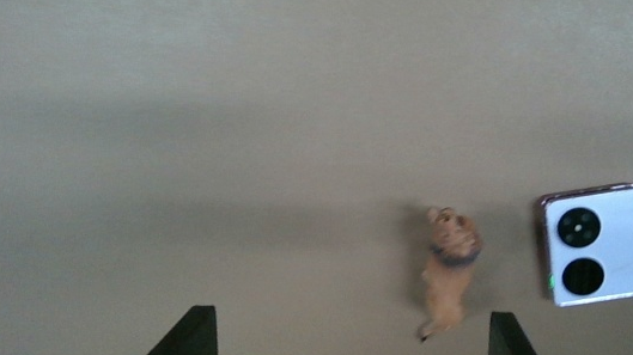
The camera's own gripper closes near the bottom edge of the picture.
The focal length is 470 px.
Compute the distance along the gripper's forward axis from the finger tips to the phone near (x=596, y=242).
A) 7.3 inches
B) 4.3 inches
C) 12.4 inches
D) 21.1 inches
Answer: A)
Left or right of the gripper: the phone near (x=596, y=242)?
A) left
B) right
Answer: B)
